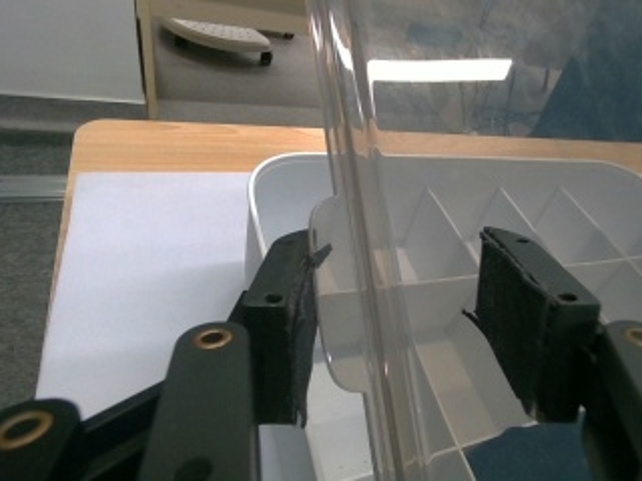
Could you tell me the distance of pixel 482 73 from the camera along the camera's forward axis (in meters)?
0.160

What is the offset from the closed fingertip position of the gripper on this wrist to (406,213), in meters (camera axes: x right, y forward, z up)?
(0.011, 0.033, 0.017)

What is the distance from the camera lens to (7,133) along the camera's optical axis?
1.235 meters

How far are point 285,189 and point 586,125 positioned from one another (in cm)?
15.0

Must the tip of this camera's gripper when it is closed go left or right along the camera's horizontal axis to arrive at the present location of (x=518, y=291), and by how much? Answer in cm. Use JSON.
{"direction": "right", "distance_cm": 2.0}

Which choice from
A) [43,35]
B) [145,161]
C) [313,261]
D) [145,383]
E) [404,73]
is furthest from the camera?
[43,35]

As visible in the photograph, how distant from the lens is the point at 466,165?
0.157 m

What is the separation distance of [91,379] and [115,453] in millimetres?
174

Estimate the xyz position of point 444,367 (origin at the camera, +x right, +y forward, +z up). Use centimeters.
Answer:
(3.9, 13.5, -4.0)

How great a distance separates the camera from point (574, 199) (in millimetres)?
167

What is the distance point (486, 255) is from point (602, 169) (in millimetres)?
113

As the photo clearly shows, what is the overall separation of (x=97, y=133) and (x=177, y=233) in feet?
0.489

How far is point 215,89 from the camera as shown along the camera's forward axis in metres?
1.594

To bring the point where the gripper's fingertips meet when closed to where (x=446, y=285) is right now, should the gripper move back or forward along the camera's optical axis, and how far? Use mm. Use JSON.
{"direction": "forward", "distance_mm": 33}

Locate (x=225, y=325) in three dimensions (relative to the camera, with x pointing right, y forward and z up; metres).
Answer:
(-0.015, 0.071, -0.014)

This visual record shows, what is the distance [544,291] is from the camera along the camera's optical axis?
7.2 centimetres

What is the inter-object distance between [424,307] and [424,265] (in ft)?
0.047

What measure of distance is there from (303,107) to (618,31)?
153.3cm

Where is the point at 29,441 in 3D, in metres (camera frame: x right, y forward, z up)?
(-0.034, 0.054, -0.024)

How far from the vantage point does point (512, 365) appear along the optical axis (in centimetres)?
8.3

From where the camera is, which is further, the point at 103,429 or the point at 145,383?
the point at 145,383

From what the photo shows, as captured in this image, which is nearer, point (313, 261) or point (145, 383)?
point (313, 261)

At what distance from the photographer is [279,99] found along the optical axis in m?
1.646

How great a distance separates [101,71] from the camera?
1.229 meters

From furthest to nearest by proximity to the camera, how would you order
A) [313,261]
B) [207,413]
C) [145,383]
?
[145,383] → [313,261] → [207,413]

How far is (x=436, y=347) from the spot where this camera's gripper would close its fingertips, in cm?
4.1

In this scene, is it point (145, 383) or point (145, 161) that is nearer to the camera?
point (145, 383)
